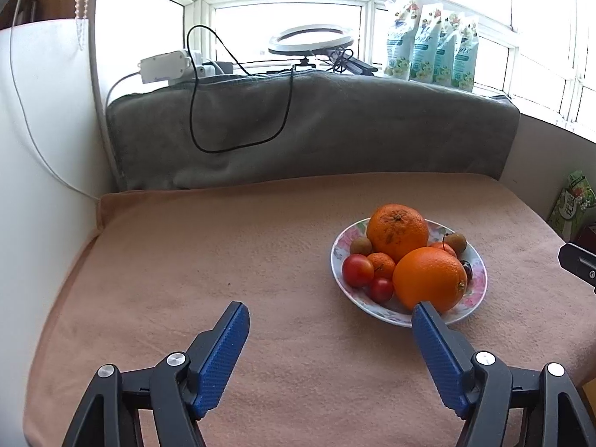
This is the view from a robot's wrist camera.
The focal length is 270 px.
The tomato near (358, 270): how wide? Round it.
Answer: Approx. 3 cm
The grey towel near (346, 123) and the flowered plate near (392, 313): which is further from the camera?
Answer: The grey towel
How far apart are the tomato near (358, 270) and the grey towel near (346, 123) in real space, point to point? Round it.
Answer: Approx. 26 cm
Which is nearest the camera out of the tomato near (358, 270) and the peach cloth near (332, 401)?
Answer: The peach cloth
